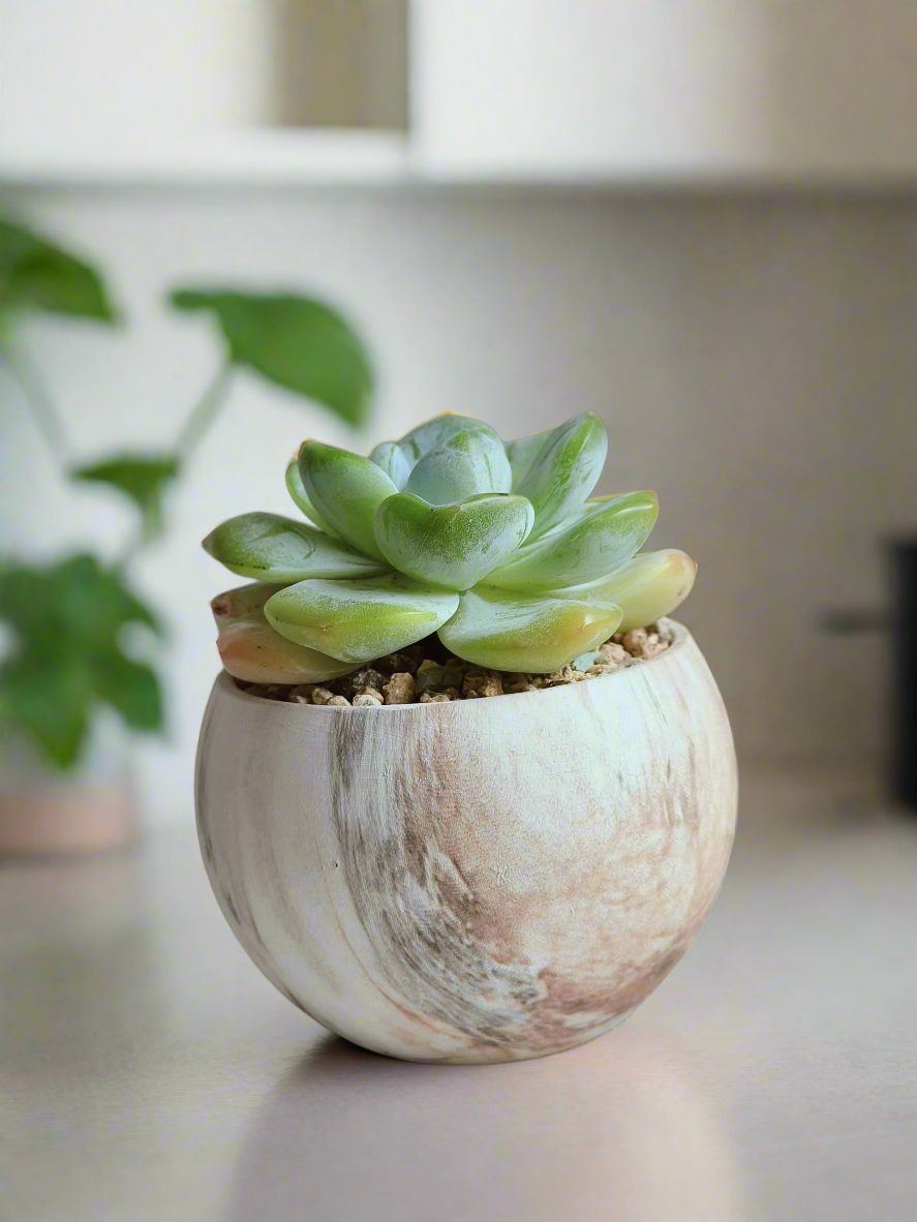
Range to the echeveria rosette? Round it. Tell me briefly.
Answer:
32 cm, roughly.
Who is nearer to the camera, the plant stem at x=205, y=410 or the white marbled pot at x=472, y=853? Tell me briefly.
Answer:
Going with the white marbled pot.
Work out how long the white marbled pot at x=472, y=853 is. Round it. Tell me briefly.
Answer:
Roughly 9 cm.
